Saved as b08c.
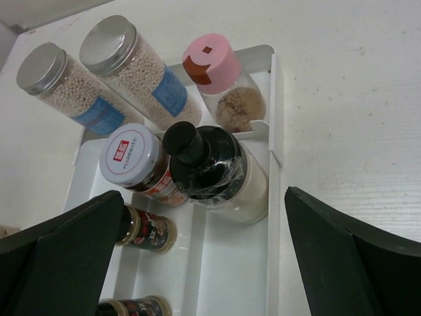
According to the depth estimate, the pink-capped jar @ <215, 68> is 25 centimetres from the camera.
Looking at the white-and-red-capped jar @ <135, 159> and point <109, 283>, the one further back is point <109, 283>.
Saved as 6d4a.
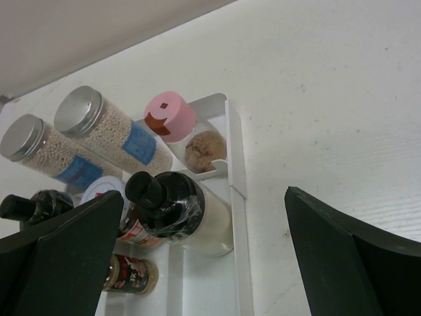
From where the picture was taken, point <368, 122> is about 31 centimetres away.
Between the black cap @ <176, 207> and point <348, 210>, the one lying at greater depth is point <348, 210>.
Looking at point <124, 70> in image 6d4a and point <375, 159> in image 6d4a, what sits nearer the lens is point <375, 159> in image 6d4a.
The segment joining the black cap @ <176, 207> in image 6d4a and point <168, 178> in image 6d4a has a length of 3 centimetres.
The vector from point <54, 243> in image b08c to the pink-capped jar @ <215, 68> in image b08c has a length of 20 centimetres.
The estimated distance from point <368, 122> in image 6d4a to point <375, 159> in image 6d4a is 4 centimetres.
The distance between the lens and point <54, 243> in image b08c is 9 centimetres.
